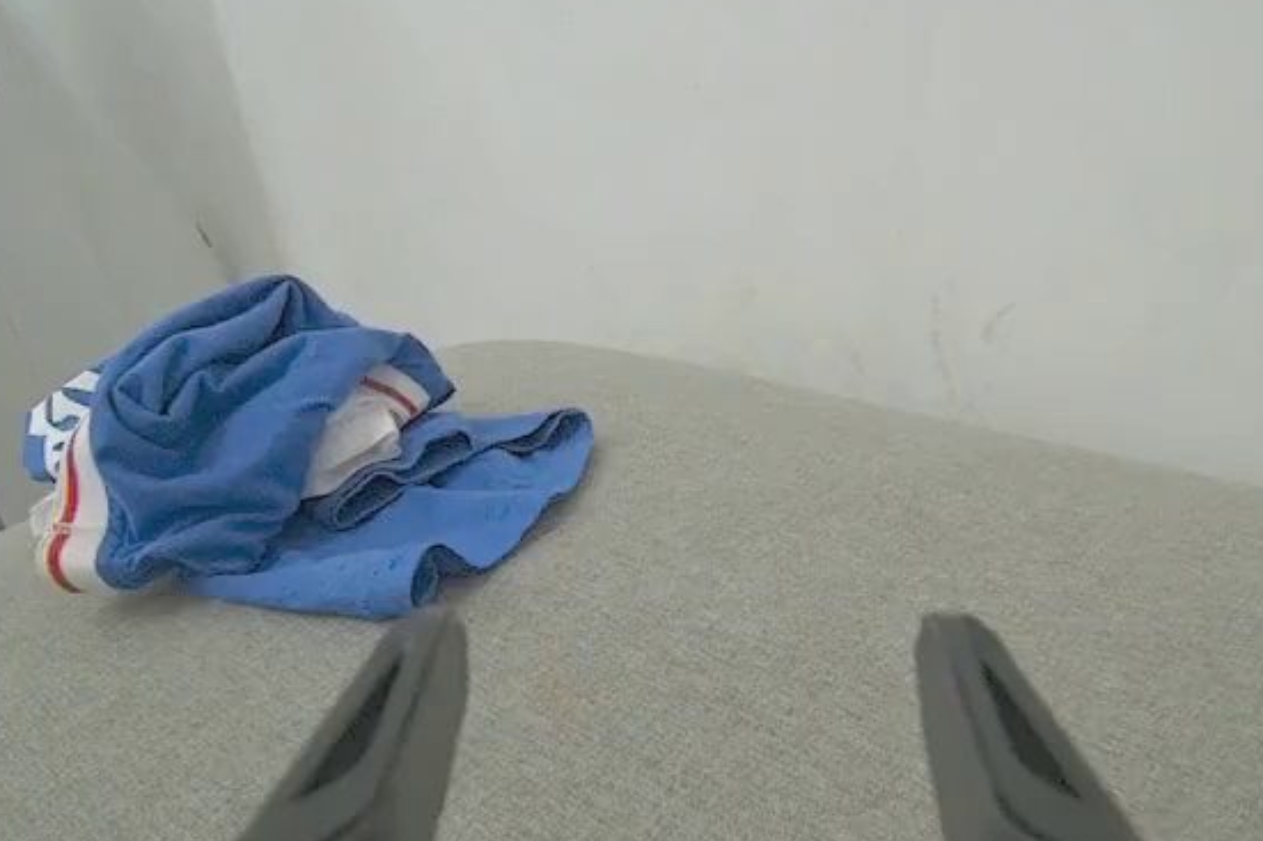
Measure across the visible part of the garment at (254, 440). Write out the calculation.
Real size ≈ 21.8 cm
Edge pixels: (33, 419), (580, 471)
Size in the image = √((580 - 33)² + (471 - 419)²) = 549 px
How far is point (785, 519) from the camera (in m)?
0.411
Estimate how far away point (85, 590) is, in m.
0.401
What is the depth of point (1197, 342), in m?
0.568
